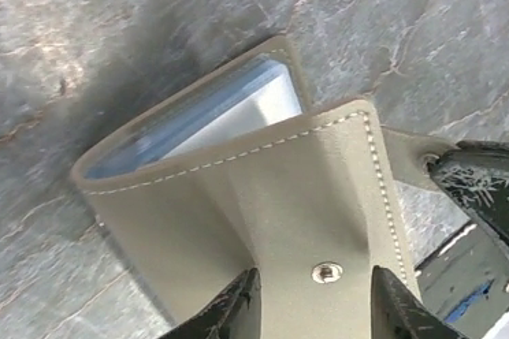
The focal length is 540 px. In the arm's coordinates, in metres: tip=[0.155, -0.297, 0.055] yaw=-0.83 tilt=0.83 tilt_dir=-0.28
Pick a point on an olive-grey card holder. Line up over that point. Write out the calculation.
Olive-grey card holder: at (286, 193)
Where the gripper would land: (305, 279)
Error right in the image ≈ -0.007 m
Error up in the image ≈ 0.029 m
Image right, in the arm's axes = (cos(yaw), sin(yaw)) = (cos(-0.83), sin(-0.83)) = (0.675, -0.738)
Image up, in the arm's axes = (-sin(yaw), cos(yaw)) = (0.738, 0.675)
Move = error right × image right + error up × image up = -0.007 × (0.675, -0.738) + 0.029 × (0.738, 0.675) = (0.017, 0.025) m
Target = tip + move = (0.155, -0.297) + (0.017, 0.025) = (0.172, -0.272) m
Distance to move = √(0.017² + 0.025²) = 0.030 m
Already lined up (within 0.02 m)? 0.030 ≥ 0.02, so no
